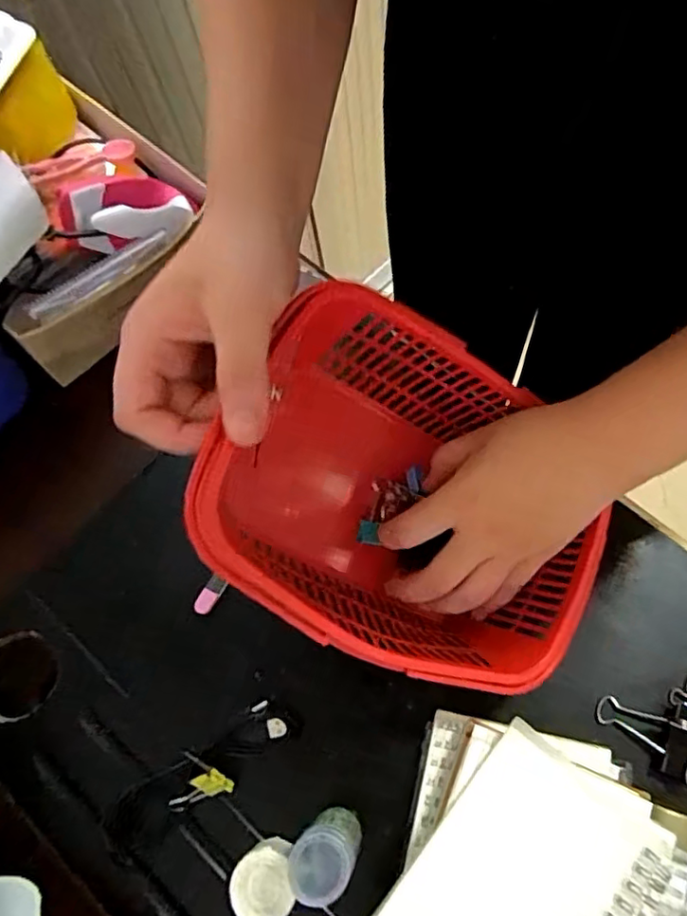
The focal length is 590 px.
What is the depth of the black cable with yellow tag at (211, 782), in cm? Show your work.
Opposite edges: (111, 842), (294, 712)
Actual size ≈ 12.8 cm
Size in the image = sqrt((294 - 111)^2 + (842 - 712)^2) = 224 px
Distance = focal length * actual size / size in the image = 590 * 12.8 / 224 = 33.7 cm
